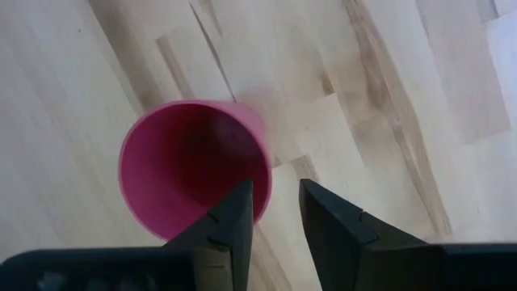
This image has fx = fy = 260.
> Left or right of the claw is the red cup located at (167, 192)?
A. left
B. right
A. left
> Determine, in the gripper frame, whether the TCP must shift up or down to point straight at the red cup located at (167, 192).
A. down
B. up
A. down
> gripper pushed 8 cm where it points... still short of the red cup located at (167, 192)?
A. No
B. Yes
A. No
